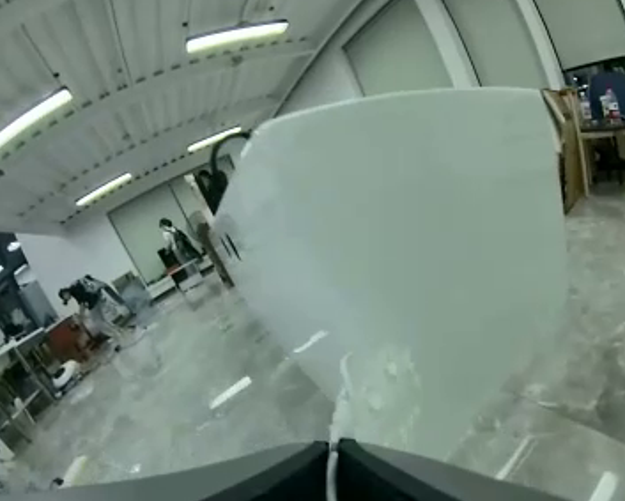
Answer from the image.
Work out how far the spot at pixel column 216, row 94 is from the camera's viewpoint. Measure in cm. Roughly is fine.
Close to 444cm.
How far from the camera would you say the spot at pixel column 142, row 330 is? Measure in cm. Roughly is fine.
Around 323cm.
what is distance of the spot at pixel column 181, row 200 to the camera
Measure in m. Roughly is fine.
The depth is 6.27m.
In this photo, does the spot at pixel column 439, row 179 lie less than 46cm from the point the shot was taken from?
Yes.
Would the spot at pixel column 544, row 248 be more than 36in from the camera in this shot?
No.
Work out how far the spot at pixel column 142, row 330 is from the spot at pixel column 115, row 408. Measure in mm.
Roughly 2335mm in a straight line.
